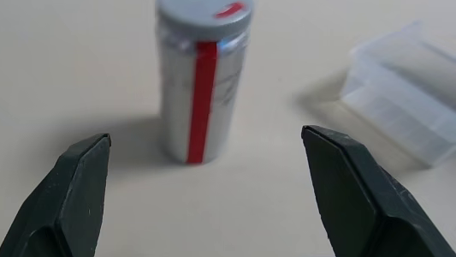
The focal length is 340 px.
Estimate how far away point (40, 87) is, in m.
0.274
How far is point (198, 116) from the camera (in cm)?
19.5
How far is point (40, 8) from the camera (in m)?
0.351
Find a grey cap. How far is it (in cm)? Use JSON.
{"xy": [205, 8], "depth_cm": 15.8}
